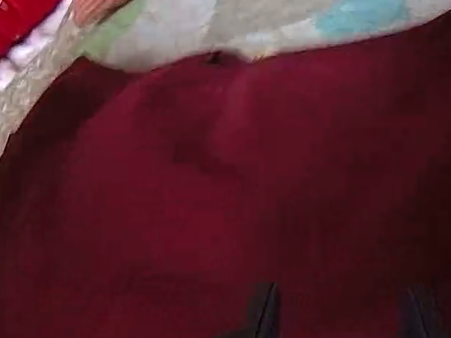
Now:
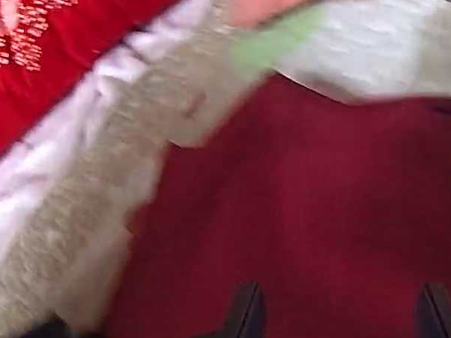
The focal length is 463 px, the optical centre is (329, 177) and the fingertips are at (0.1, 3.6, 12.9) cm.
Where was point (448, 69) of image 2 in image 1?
[238, 27]
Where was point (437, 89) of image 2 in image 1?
[218, 46]
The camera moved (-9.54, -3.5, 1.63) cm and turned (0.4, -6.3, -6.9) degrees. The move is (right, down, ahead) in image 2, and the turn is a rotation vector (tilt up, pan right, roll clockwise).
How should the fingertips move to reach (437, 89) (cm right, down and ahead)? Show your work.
In image 1: (218, 46)
Lens distortion: small
With the camera's turn undone = (218, 46) rotated by (-0.4, 6.3, 6.9) degrees = (287, 43)
Shift in x = 287 - 437 = -150 px
Pixels from centre = 287 - 329 = -42 px
Depth = (focal length * move right - pixels from centre * move ahead) / shift = (463 * (-9.54) - (-42) * 1.63) / (-150) = (-4417.02 - (-68.46)) / (-150) = -4348.56 / (-150) = 29.0 cm
Right of the camera: about 6.9 cm
Down from the camera: about -5.7 cm
Offset = (right, down, depth) - fingertips = (6.9, -5.7, 29.0) - (0.1, 3.6, 12.9) = (6.8, -9.3, 16.1) cm
If I closed now, would that point be between the fingertips? no
